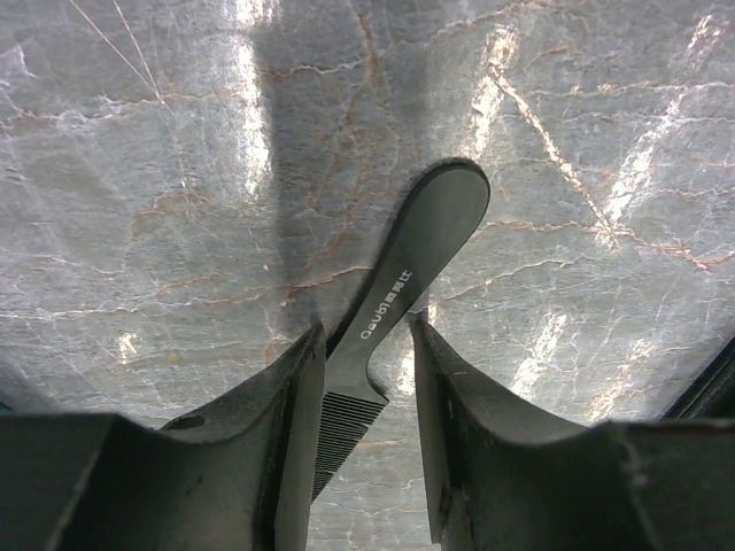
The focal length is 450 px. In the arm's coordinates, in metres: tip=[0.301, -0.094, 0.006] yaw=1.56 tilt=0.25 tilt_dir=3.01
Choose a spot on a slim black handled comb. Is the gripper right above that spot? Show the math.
Slim black handled comb: pixel (445, 207)
Going straight down, the gripper lands at: (369, 333)
Gap right in the image ≈ 0.021 m
Gap up in the image ≈ 0.047 m
Image right, in the arm's axes = (cos(yaw), sin(yaw)) = (cos(1.56), sin(1.56)) = (0.011, 1.000)
Image up, in the arm's axes = (-sin(yaw), cos(yaw)) = (-1.000, 0.011)
Move = gap right × image right + gap up × image up = 0.021 × (0.011, 1.000) + 0.047 × (-1.000, 0.011) = (-0.047, 0.022) m
Goal = tip + move = (0.301, -0.094) + (-0.047, 0.022) = (0.254, -0.072) m
Length of the move = √((-0.047)² + 0.022²) = 0.052 m
Lined up (within 0.02 m)? 0.052 ≥ 0.02, so no
